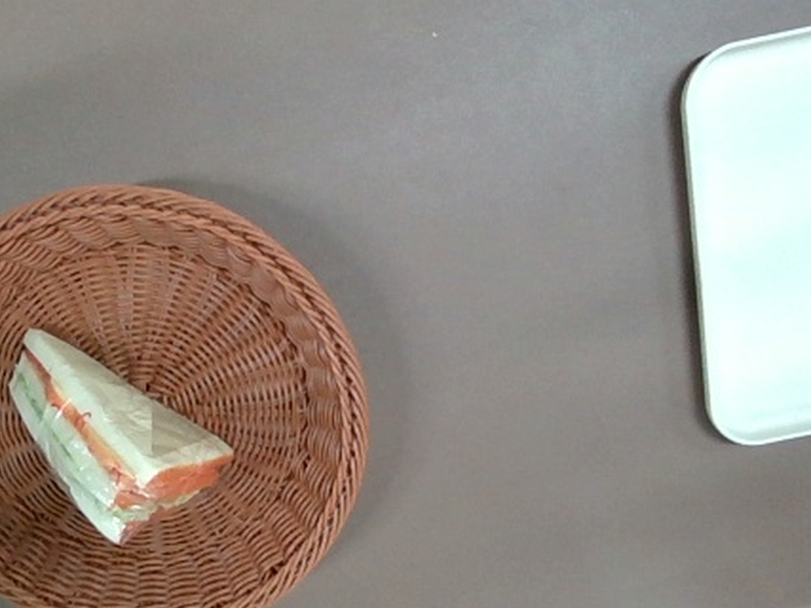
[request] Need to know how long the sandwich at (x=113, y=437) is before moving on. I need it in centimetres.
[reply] 13.0
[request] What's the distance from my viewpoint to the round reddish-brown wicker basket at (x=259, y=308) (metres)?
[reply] 0.483
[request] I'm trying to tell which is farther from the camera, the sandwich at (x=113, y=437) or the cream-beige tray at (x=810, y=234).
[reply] cream-beige tray
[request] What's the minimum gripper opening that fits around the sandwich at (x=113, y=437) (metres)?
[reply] 0.075
